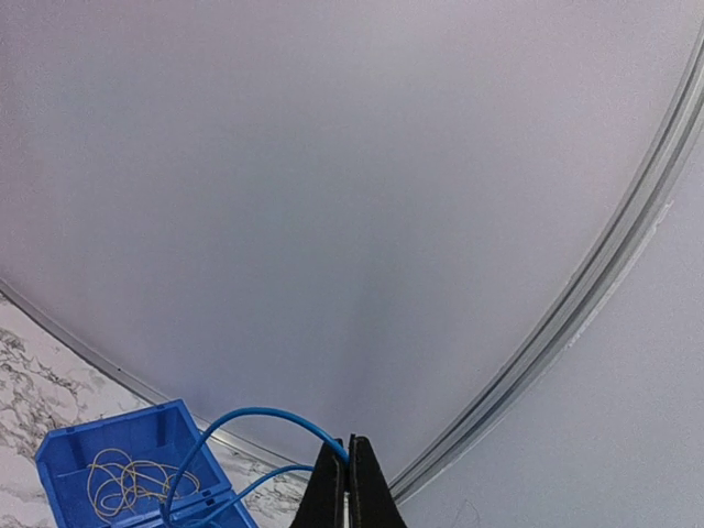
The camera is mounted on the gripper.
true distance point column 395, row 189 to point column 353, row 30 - 164 mm.
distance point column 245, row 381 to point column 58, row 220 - 396 mm.
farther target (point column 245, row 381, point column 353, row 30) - Point column 245, row 381.
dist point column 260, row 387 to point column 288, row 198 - 294 mm.
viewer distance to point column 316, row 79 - 341 mm.
